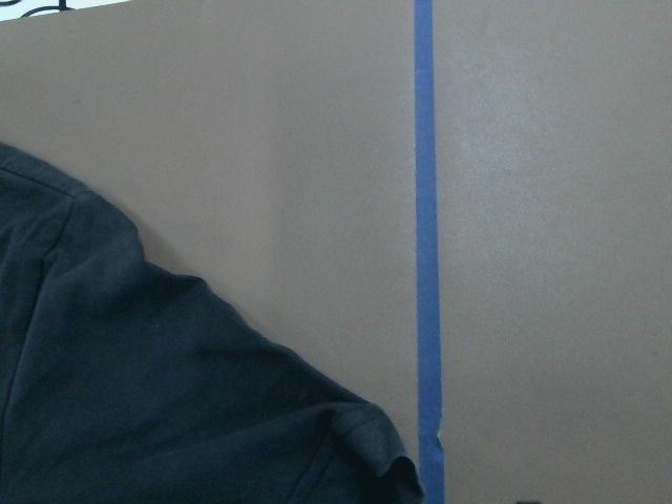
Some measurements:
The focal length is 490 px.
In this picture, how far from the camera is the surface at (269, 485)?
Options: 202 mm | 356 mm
202 mm
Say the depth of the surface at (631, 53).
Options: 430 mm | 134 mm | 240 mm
240 mm
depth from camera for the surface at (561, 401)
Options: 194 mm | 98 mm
194 mm
